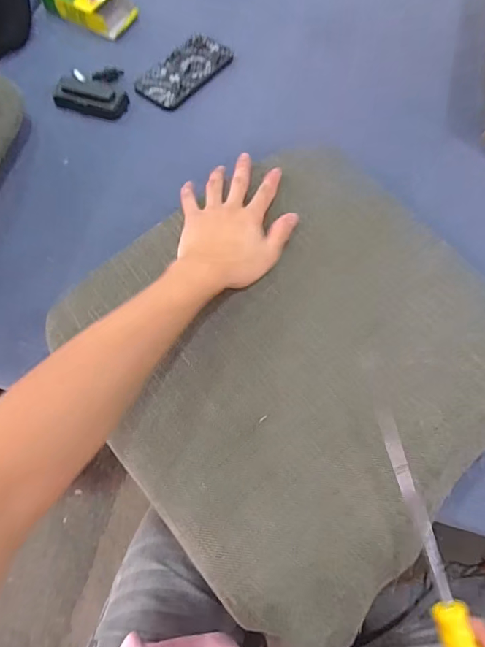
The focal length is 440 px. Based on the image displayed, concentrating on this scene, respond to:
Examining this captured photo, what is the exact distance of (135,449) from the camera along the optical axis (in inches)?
16.54

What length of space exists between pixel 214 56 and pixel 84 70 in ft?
0.68

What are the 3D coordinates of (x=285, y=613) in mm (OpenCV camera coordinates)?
(37, 249, 373)

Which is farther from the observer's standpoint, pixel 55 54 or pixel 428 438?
pixel 55 54

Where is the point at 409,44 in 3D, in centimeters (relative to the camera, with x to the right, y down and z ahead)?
(28.0, -46.8, 73.1)

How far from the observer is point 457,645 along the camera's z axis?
320 millimetres

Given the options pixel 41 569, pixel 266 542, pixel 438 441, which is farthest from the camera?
pixel 41 569

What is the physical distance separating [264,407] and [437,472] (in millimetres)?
180

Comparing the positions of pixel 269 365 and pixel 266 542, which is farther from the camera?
pixel 269 365

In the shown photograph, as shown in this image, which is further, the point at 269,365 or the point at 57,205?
the point at 57,205

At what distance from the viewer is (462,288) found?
19.36 inches

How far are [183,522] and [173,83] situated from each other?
0.62 m

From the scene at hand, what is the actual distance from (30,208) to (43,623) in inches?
37.65

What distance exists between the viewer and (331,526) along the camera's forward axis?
395 millimetres

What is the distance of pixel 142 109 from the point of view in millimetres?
654

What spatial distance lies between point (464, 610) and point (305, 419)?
0.622 feet

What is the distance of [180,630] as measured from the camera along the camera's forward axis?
18.63 inches

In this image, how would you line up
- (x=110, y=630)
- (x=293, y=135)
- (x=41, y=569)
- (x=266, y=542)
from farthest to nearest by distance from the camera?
1. (x=41, y=569)
2. (x=293, y=135)
3. (x=110, y=630)
4. (x=266, y=542)

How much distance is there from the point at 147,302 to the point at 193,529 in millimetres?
210

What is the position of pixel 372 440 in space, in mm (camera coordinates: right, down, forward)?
(125, 112, 418)

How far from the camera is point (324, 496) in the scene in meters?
0.40

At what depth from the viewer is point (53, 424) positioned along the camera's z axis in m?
0.28

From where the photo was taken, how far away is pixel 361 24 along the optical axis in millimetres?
741
